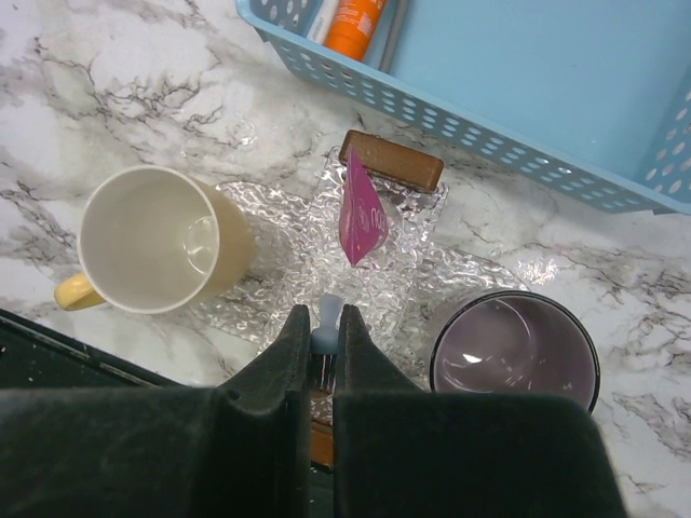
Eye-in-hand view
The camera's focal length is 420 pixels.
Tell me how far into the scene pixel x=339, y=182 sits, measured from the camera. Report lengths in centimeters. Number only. 25.5
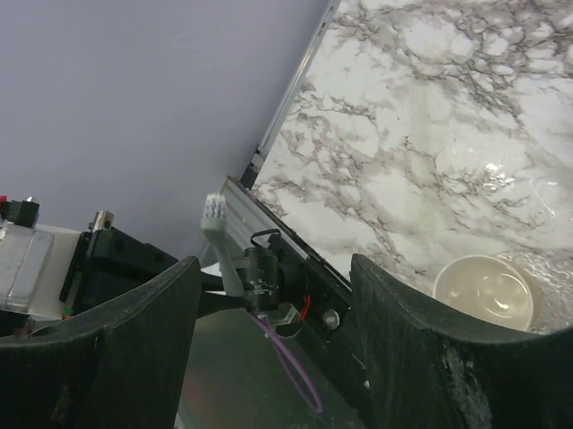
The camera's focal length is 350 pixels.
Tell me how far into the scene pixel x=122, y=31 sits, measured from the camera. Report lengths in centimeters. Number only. 49.8
